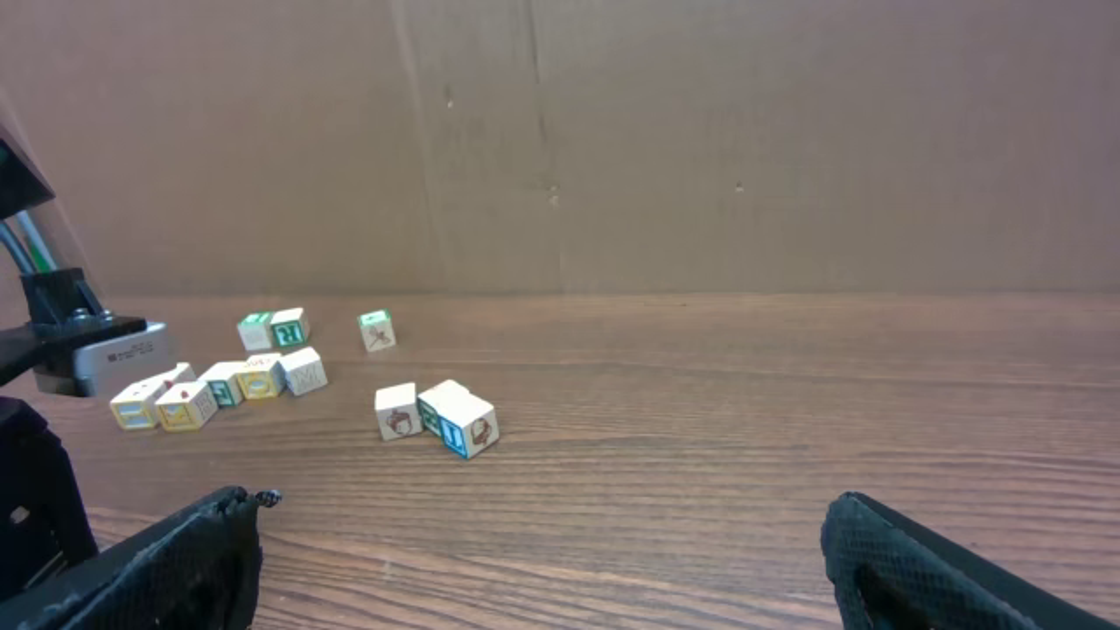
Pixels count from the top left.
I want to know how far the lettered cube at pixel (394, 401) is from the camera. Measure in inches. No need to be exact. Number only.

17

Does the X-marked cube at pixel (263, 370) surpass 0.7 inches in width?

Yes.

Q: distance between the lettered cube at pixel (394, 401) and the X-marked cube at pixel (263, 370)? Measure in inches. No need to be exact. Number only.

6

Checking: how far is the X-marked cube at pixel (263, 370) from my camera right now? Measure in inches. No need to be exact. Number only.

20

